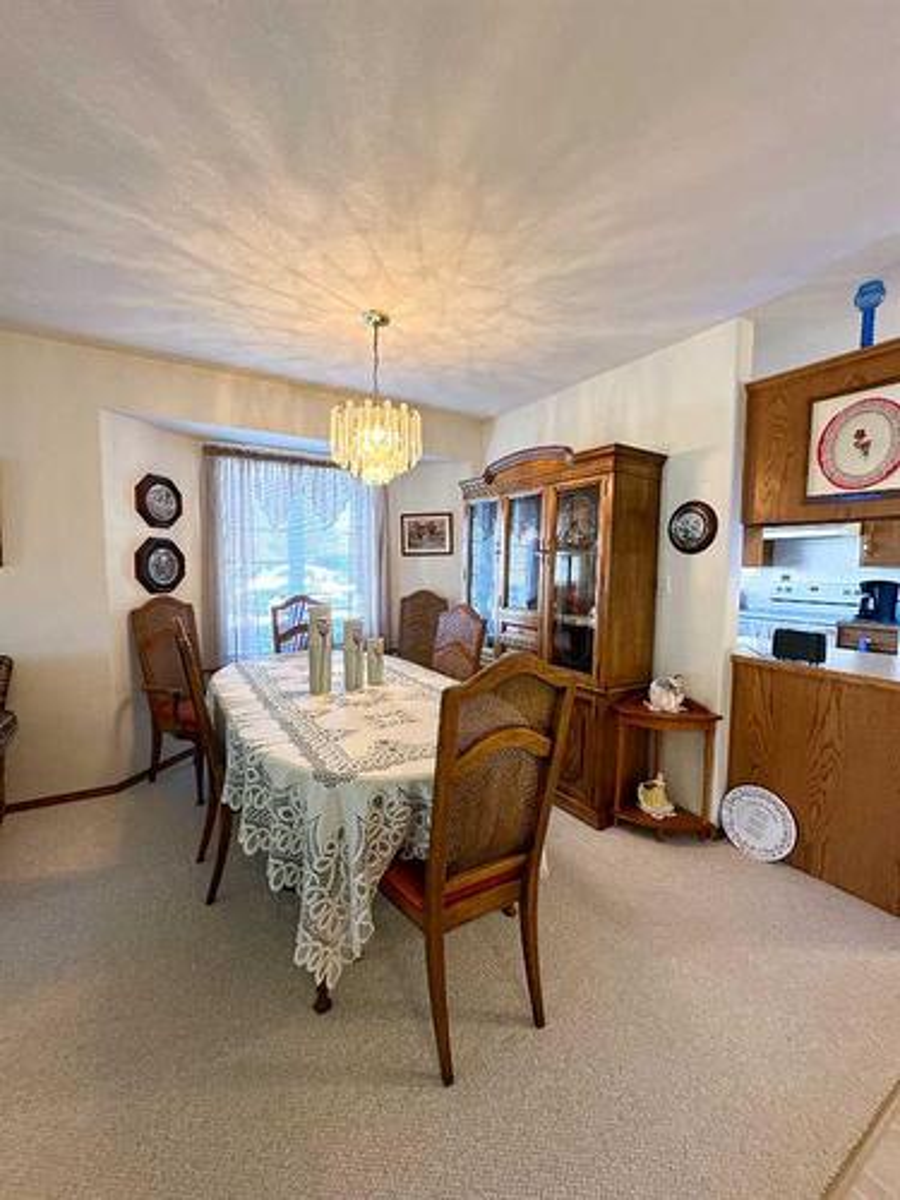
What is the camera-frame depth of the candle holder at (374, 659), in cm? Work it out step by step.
Opposite edges: (375, 637), (375, 686)
Real size across the view ≈ 23.2 cm
Size in the image = 686 − 637 = 49 px
Focal length ≈ 500 px
Distance = focal length × real size ÷ size in the image = 500 × 23.2 ÷ 49 = 236.7 cm
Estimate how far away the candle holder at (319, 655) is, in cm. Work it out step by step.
Opposite edges: (320, 604), (319, 696)
Real size across the view ≈ 39.9 cm
Size in the image = √((320 − 319)² + (696 − 604)²) = 92 px
Distance = focal length × real size ÷ size in the image = 500 × 39.9 ÷ 92 = 216.8 cm
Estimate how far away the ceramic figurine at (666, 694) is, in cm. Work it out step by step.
Opposite edges: (668, 675), (668, 713)
Real size across the view ≈ 18.9 cm
Size in the image = 713 − 675 = 38 px
Distance = focal length × real size ÷ size in the image = 500 × 18.9 ÷ 38 = 248.7 cm
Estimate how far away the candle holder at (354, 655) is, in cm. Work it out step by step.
Opposite edges: (354, 618), (353, 691)
Real size across the view ≈ 33.3 cm
Size in the image = √((354 − 353)² + (691 − 618)²) = 73 px
Distance = focal length × real size ÷ size in the image = 500 × 33.3 ÷ 73 = 228.1 cm
